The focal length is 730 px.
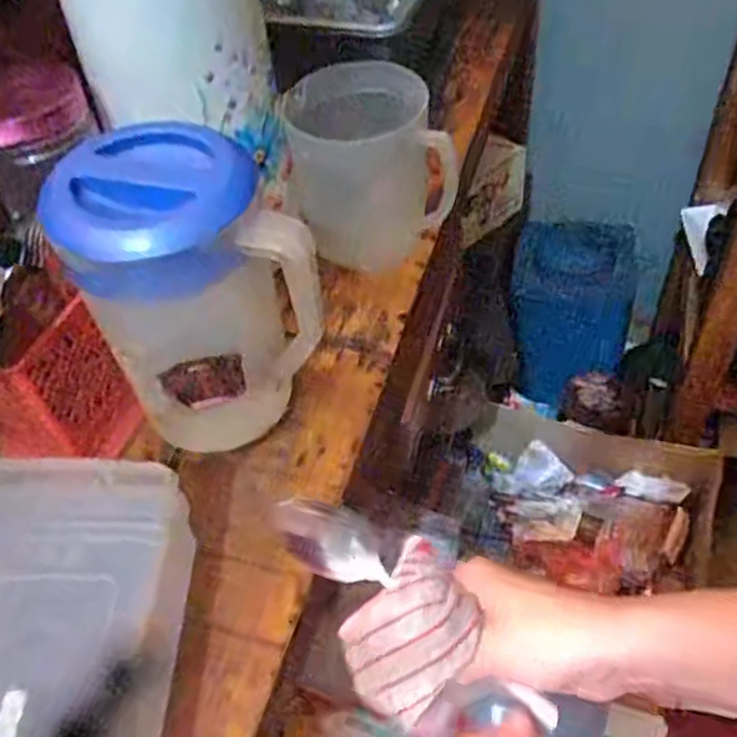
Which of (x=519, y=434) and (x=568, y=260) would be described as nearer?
(x=519, y=434)

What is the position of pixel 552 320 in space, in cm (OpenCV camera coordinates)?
(38.6, -10.1, 153.3)

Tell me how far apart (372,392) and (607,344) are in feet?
3.484

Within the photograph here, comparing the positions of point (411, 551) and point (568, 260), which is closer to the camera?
point (411, 551)

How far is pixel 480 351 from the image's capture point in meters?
1.541

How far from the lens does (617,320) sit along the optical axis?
1548 millimetres

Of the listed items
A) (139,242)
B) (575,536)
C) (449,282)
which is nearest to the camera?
(139,242)

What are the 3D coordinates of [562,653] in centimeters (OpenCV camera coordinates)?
(8.8, 12.9, 33.2)

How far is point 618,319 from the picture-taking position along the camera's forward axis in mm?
1546

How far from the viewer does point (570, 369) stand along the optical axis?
1.576m

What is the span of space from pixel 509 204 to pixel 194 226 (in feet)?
3.352

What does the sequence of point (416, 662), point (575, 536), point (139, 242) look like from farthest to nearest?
point (575, 536)
point (139, 242)
point (416, 662)

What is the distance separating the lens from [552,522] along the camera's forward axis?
127.0cm

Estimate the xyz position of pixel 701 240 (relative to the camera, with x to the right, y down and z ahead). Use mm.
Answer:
(567, -218, 1247)

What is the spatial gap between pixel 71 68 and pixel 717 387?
1.028 meters

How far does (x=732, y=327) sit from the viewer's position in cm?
110.5

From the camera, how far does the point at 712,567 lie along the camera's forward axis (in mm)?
1247

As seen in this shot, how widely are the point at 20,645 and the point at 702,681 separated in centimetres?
40.7

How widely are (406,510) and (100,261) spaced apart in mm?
649

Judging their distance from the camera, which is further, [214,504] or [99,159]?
[214,504]

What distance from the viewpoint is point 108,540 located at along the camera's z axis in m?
0.516

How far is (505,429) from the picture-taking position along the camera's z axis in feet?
4.371

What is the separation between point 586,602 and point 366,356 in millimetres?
349
